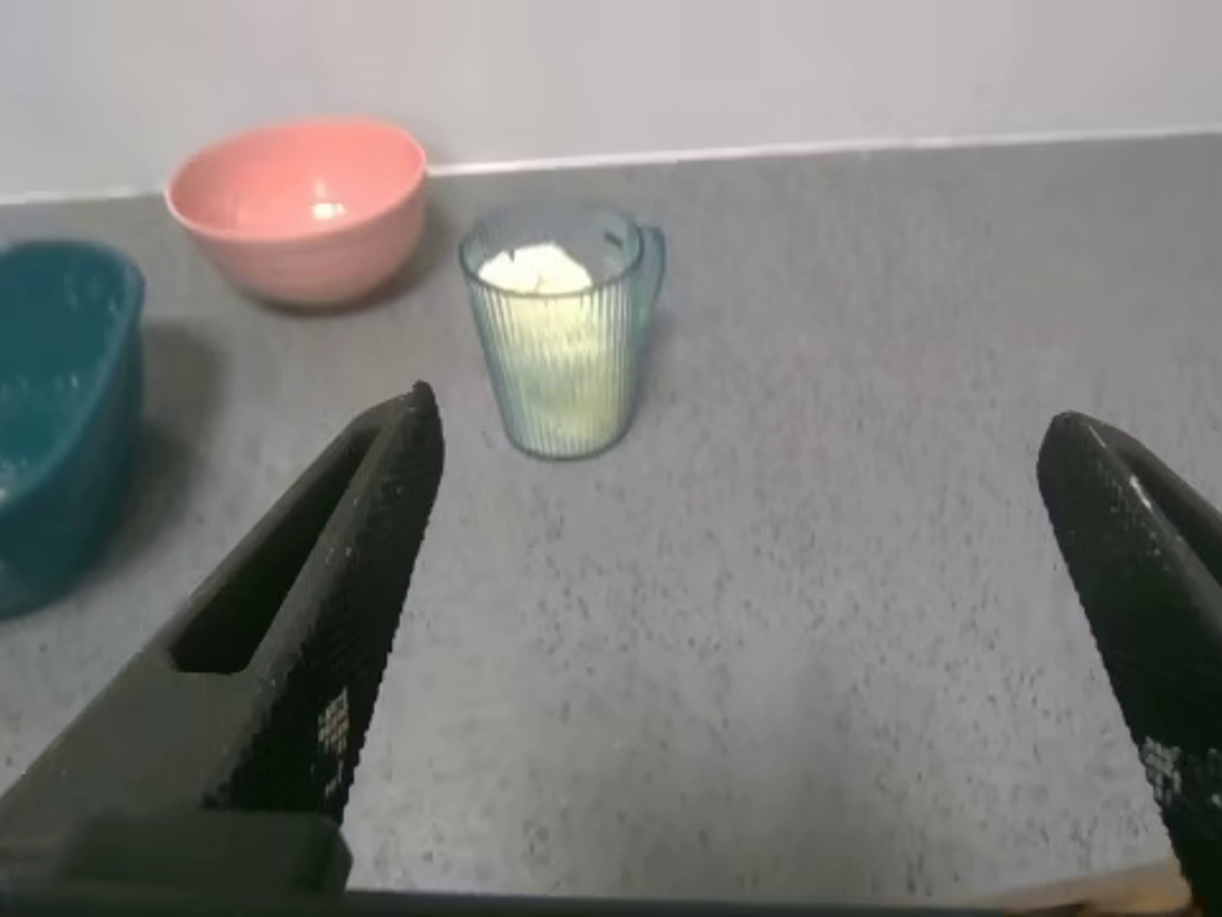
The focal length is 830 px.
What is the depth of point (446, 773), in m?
0.32
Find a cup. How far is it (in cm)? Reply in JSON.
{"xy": [551, 337], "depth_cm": 36.4}
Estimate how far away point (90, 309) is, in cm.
42.9
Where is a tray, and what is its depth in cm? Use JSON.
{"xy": [39, 332], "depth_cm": 43.3}
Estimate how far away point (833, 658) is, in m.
0.35
